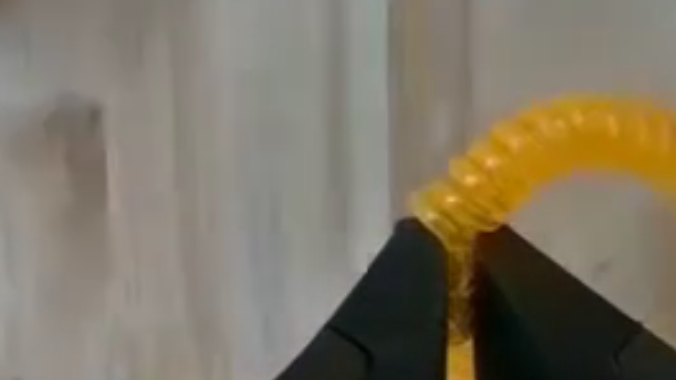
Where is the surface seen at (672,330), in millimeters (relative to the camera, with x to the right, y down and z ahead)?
(52, 22, 128)

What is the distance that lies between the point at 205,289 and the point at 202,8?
4.5cm

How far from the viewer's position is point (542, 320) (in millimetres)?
76

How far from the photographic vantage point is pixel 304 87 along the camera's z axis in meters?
0.126

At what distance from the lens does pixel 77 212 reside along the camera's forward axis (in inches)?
5.30

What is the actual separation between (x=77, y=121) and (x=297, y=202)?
3.7 cm

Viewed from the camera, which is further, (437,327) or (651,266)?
(651,266)

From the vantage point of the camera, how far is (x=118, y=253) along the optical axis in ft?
0.445

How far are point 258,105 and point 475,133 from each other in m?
0.033

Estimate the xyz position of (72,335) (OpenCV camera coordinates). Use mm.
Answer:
(-44, 24, 140)

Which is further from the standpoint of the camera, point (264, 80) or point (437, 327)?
point (264, 80)

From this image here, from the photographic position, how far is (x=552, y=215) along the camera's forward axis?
0.125 meters

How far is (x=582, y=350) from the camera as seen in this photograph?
7.1 cm

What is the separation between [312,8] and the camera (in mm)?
123

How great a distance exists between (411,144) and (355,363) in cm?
6.2

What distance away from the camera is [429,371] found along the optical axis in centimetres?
6.8

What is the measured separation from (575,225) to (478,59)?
0.096 feet

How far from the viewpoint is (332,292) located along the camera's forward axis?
0.134 m

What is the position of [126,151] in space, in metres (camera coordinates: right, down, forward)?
(-0.033, -0.006, 0.131)

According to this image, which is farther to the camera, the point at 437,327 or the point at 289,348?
the point at 289,348
